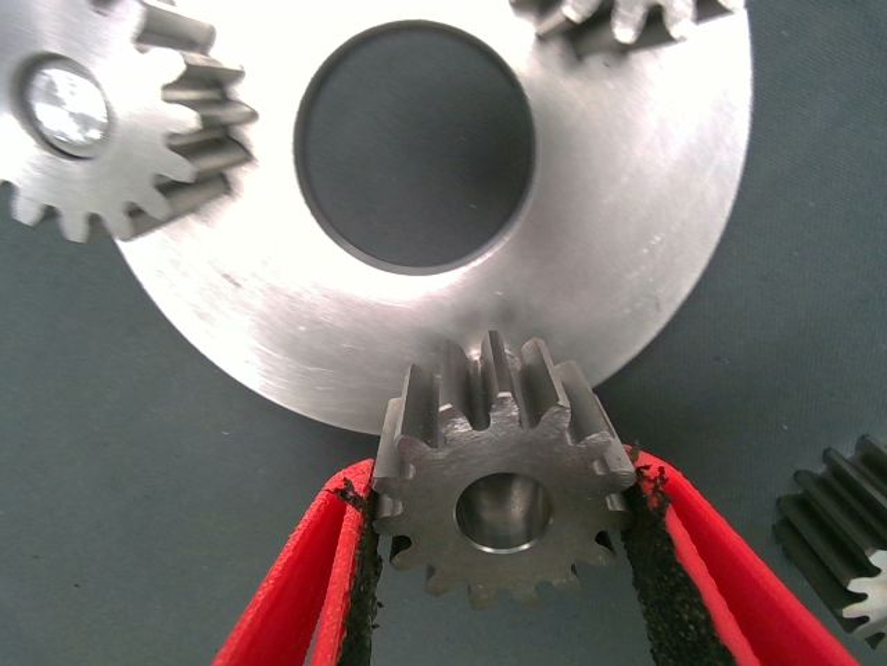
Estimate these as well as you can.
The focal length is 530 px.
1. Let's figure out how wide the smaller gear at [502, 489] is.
about 3.8 cm
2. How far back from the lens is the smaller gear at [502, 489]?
about 9.0 cm
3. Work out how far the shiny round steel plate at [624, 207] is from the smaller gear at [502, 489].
about 6.5 cm
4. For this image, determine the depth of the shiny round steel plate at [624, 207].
about 11.4 cm
